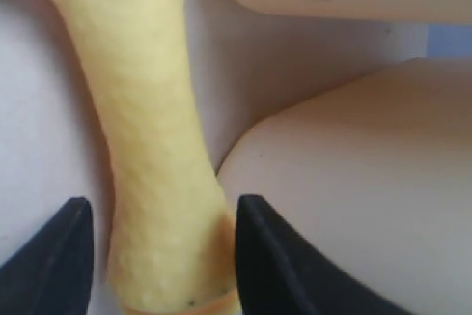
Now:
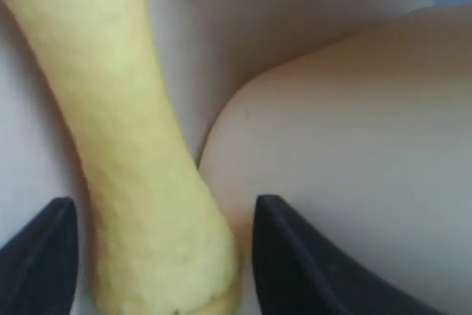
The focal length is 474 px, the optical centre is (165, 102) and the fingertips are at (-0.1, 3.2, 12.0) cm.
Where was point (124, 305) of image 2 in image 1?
[144, 294]
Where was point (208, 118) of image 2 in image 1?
[223, 150]
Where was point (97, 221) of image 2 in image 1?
[123, 216]
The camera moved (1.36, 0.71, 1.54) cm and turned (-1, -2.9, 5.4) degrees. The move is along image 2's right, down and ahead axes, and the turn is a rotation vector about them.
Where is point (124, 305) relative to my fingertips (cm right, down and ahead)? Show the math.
Same point in image 1: (144, 294)
Lens distortion: small
With the camera's turn undone = (144, 294) rotated by (1, 2.9, -5.4) degrees = (186, 284)
Shift in x = 186 - 124 = 62 px
Pixels from centre = 186 - 165 = 21 px
Depth = (focal length × move right - pixels from centre × move ahead) / shift = (474 × 1.36 - 21 × 1.54) / 62 = (644.64 - 32.34) / 62 = 612.3 / 62 = 9.9 cm
Right of the camera = (x - centre x) × depth / focal length = (124 - 165) × 9.9 / 474 = -0.9 cm
Down from the camera = (y - centre y) × depth / focal length = (305 - 102) × 9.9 / 474 = 4.2 cm
From the fingertips = (right, down, depth) - fingertips = (-0.9, 4.2, 9.9) - (-0.1, 3.2, 12.0) = (-0.8, 1.0, -2.1) cm
Is that point where the fingertips would close? yes
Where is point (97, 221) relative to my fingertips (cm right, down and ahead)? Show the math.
Same point in image 1: (123, 216)
Lens distortion: small
With the camera's turn undone = (123, 216) rotated by (1, 2.9, -5.4) degrees = (158, 209)
Shift in x = 158 - 97 = 61 px
Pixels from centre = 158 - 165 = -7 px
Depth = (focal length × move right - pixels from centre × move ahead) / shift = (474 × 1.36 - (-7) × 1.54) / 61 = (644.64 - (-10.78)) / 61 = 655.42 / 61 = 10.7 cm
Right of the camera = (x - centre x) × depth / focal length = (97 - 165) × 10.7 / 474 = -1.5 cm
Down from the camera = (y - centre y) × depth / focal length = (221 - 102) × 10.7 / 474 = 2.7 cm
From the fingertips = (right, down, depth) - fingertips = (-1.5, 2.7, 10.7) - (-0.1, 3.2, 12.0) = (-1.4, -0.5, -1.3) cm
Is that point where the fingertips would close? yes
